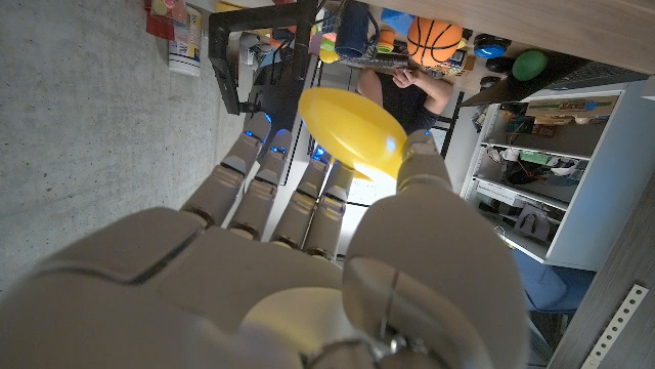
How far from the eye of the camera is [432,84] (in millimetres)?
998

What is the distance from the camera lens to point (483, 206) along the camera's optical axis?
2079mm

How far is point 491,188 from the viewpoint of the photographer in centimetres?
189.6

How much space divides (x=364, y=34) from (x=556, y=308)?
6.115 ft

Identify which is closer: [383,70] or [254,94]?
[254,94]

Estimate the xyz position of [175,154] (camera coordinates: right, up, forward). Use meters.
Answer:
(-0.662, 0.148, 1.017)

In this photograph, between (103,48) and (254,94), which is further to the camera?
(254,94)

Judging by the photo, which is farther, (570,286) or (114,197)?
(570,286)

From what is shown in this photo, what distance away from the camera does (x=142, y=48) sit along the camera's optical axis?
2.442ft

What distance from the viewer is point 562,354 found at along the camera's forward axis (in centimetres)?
115.2

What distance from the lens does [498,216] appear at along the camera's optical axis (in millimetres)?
1943

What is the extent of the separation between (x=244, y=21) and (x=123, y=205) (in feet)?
2.21

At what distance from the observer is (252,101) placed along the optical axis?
92.9 centimetres

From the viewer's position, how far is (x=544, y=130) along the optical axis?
1715mm

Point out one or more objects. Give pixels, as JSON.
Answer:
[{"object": "banana", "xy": [353, 131]}]

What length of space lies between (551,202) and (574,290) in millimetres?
489

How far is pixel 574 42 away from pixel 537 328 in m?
2.09

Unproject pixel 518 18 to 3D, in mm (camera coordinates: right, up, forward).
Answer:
(343, 277, 399)
